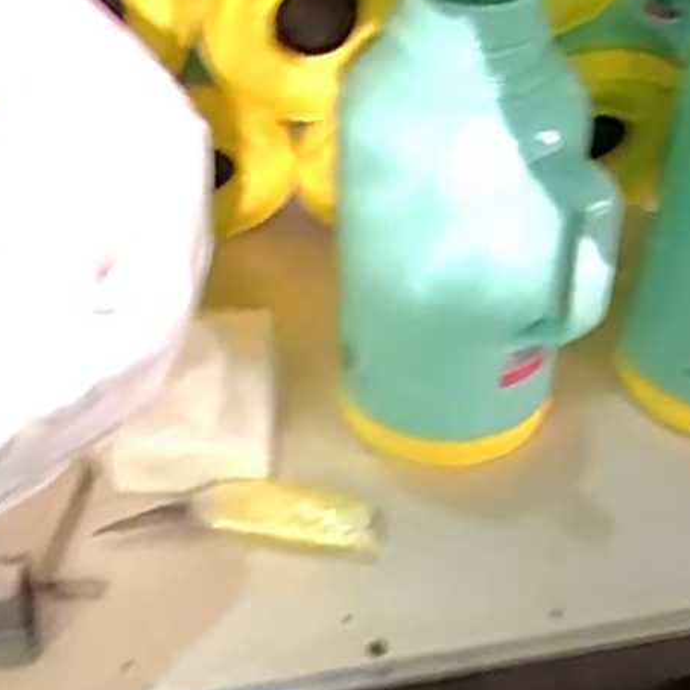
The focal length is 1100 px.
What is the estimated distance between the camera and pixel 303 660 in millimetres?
556

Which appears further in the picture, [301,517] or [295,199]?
[295,199]

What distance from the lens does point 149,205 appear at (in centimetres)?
53.7

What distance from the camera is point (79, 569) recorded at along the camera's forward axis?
0.589m

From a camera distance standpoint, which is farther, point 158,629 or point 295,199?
point 295,199

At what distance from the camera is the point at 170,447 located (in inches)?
23.50

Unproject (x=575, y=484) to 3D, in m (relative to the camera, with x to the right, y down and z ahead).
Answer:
(0.135, 0.082, 0.637)

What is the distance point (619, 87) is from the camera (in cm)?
60.8

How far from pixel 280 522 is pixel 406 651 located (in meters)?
0.102

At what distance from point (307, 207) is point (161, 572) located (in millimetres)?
294

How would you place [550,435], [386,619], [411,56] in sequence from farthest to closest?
[550,435]
[386,619]
[411,56]

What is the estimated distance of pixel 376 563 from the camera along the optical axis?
583mm

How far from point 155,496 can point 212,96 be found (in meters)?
0.254

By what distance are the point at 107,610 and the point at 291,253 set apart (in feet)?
1.009

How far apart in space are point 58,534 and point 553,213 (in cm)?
31.3

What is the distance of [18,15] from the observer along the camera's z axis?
0.561 meters

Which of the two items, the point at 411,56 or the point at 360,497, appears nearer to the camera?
the point at 411,56

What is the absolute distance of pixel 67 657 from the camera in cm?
55.2

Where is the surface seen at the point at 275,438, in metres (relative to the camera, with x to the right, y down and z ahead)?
(-0.040, 0.054, 0.640)

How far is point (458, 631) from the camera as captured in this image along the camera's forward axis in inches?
21.87

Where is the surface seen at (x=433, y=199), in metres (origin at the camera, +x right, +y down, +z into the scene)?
(0.042, -0.069, 0.519)

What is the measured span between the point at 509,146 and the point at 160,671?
0.309m

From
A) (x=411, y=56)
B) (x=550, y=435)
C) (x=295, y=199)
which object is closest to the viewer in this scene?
(x=411, y=56)
